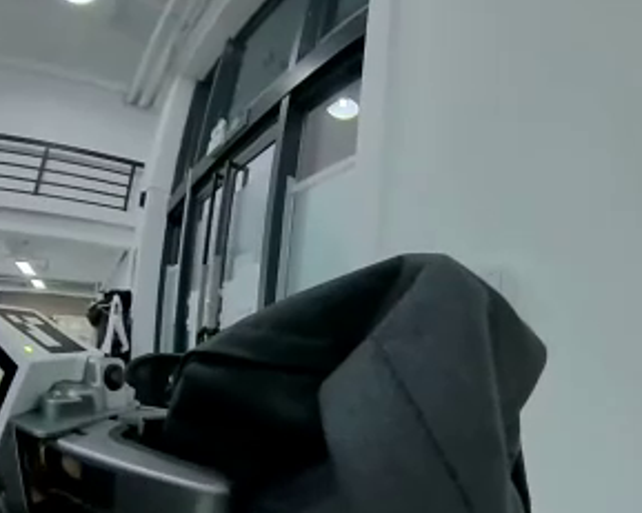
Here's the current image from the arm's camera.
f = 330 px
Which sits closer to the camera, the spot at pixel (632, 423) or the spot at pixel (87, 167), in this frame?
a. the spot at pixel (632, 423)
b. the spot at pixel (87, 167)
a.
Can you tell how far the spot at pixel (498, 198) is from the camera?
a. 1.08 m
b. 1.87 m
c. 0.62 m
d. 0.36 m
c.
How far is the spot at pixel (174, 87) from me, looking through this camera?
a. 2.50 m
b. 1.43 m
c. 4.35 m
c.
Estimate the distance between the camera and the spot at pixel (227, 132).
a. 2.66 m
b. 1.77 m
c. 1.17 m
a.
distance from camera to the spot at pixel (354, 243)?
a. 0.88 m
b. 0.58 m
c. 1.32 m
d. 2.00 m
a.
